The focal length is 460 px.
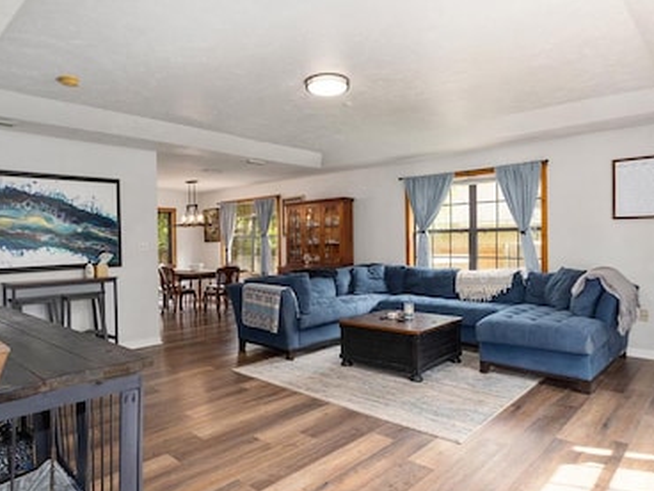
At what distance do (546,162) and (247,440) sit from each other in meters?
4.42

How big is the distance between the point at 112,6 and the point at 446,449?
3079 mm

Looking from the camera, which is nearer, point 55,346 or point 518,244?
point 55,346

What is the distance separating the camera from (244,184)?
9.17 meters

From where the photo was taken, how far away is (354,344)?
4.44 m

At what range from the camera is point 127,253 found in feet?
17.5

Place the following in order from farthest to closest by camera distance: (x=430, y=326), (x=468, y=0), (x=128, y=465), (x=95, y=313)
(x=95, y=313) → (x=430, y=326) → (x=468, y=0) → (x=128, y=465)

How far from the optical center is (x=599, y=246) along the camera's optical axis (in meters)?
5.00

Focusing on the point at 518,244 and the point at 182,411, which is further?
the point at 518,244

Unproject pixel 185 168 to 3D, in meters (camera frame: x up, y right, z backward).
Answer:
(1.17, -2.14, -7.00)

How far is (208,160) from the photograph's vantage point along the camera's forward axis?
6319 millimetres

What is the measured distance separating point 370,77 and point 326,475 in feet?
9.10

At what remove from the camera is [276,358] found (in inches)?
189

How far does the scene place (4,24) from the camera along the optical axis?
7.91ft

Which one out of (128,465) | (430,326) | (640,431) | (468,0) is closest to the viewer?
(128,465)

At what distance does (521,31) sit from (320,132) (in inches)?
118

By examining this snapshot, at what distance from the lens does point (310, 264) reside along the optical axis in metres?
7.72

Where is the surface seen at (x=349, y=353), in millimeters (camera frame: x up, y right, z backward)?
(-1029, 211, -4471)

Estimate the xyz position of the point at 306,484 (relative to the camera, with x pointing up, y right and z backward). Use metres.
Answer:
(-1.21, -0.10, -2.38)

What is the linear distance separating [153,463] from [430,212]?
473 centimetres

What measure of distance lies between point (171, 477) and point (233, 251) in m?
7.60

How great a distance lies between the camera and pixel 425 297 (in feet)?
18.8

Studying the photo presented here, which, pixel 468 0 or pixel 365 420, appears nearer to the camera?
pixel 468 0
